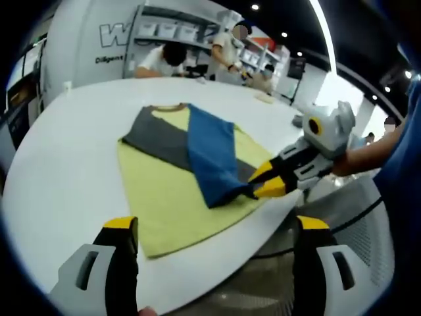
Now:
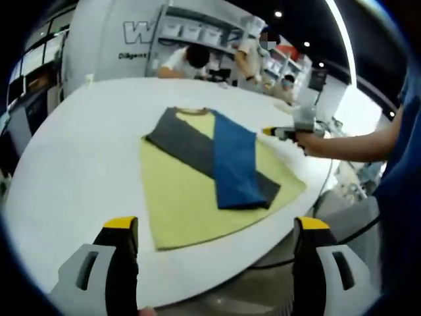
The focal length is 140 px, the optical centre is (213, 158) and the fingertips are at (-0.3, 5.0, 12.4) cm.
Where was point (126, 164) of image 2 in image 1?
[106, 169]
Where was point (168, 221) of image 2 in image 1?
[155, 225]
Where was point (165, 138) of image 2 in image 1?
[142, 138]
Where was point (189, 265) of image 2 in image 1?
[183, 270]
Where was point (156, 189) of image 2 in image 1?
[139, 193]
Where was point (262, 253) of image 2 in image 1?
[258, 245]
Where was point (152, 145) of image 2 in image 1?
[129, 147]
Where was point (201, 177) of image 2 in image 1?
[184, 174]
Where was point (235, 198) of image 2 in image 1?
[221, 193]
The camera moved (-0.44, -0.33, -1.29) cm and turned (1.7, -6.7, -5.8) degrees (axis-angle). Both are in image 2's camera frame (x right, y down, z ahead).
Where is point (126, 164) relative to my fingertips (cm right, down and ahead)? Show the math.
Match in image 1: (106, 169)
Lens distortion: too large to triangulate
Estimated depth ≈ 23.4 cm
Right of the camera ≈ -16.9 cm
Down from the camera ≈ 1.1 cm
From the fingertips = (right, down, depth) - fingertips = (-16.9, 1.1, 23.4) - (-0.3, 5.0, 12.4) = (-16.6, -3.9, 11.0) cm
Would the fingertips close on that exact spot? no
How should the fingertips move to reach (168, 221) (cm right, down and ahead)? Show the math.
Match in image 1: (155, 225)
Lens distortion: too large to triangulate
Estimated depth ≈ 18.1 cm
Right of the camera ≈ -6.5 cm
Down from the camera ≈ 9.1 cm
From the fingertips = (right, down, depth) - fingertips = (-6.5, 9.1, 18.1) - (-0.3, 5.0, 12.4) = (-6.2, 4.1, 5.7) cm
Would the fingertips close on that exact spot? no
